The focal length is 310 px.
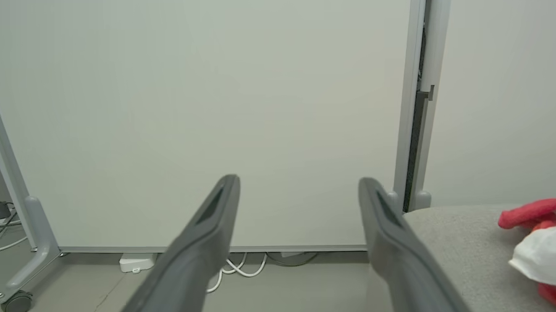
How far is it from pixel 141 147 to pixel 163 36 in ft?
0.86

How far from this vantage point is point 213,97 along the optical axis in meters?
0.69

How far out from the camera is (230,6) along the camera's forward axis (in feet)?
2.05

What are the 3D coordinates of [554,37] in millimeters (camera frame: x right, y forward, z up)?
(563, 568, 244)

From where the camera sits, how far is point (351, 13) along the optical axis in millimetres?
603

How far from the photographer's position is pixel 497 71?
605 mm

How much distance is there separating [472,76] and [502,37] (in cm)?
9.0

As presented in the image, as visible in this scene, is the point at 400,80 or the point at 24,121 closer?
the point at 400,80

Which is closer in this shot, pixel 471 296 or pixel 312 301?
pixel 471 296

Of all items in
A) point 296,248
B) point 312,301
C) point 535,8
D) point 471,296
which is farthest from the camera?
point 296,248

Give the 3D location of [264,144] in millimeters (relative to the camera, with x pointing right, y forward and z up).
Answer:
(-31, 718, 26)

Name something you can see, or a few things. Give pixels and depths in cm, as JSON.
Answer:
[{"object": "seat", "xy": [464, 246], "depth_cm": 34.9}]

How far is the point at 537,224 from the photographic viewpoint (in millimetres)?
314

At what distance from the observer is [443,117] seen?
2.141 ft

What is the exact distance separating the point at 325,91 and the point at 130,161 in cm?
50.2

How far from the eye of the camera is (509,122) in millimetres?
638

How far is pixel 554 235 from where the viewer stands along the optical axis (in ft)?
0.80

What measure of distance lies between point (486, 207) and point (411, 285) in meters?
0.48
